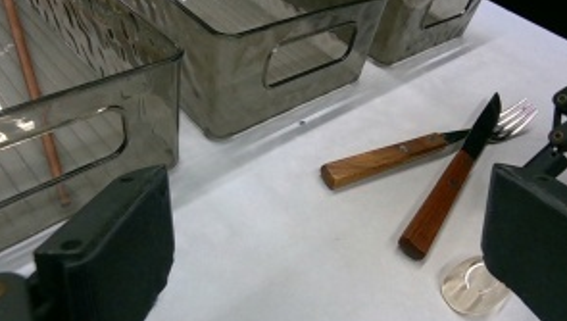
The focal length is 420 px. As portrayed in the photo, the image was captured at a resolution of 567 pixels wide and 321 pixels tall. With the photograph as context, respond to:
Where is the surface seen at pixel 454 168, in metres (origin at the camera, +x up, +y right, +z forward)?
(-0.005, 0.112, 0.270)

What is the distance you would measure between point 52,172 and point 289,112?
15.4cm

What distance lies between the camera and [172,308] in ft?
0.62

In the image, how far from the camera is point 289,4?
1.244 feet

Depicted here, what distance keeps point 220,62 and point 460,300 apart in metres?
0.18

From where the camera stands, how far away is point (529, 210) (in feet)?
0.26

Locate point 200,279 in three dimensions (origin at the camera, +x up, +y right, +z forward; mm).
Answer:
(-57, -39, 200)

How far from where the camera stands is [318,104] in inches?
12.35

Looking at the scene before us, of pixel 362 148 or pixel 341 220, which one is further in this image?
pixel 362 148

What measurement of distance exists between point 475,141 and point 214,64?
0.639ft

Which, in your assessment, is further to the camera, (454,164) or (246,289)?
(454,164)

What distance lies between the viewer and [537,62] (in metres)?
0.43

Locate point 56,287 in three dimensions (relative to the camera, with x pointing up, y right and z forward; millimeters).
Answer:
(-19, -35, 65)

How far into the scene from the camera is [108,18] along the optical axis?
0.787 ft

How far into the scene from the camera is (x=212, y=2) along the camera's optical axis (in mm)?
400

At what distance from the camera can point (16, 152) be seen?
0.744 feet

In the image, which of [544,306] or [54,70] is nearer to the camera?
[544,306]

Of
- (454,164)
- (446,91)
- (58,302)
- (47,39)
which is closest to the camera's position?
(58,302)

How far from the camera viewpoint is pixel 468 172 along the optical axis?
0.27 meters

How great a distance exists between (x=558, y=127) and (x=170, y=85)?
0.21 m

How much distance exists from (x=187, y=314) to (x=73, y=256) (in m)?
0.14

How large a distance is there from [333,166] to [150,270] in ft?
0.59

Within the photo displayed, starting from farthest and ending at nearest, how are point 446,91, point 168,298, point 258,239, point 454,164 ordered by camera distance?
point 446,91
point 454,164
point 258,239
point 168,298
